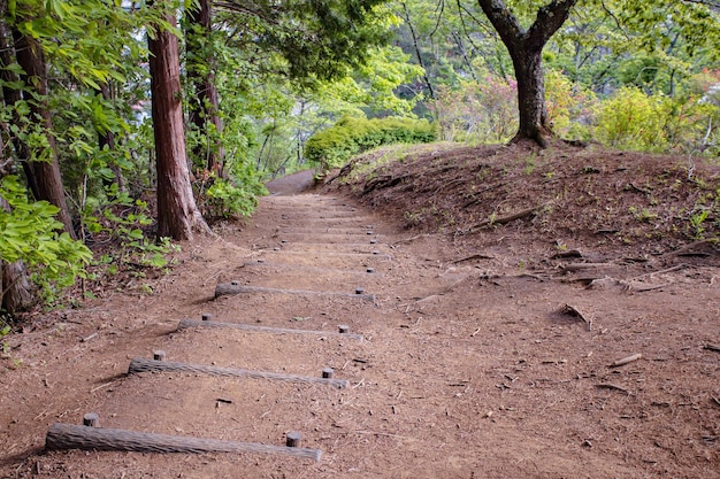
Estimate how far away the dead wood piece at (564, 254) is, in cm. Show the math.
Edge pixels: (550, 257), (582, 255)
Physical size: about 32.2 cm
Size in pixels = sqrt((582 - 550)^2 + (257 - 255)^2) = 32 px
Focal length: about 490 px
Depth = focal length * physical size / size in pixels = 490 * 32.2 / 32 = 493.1 cm
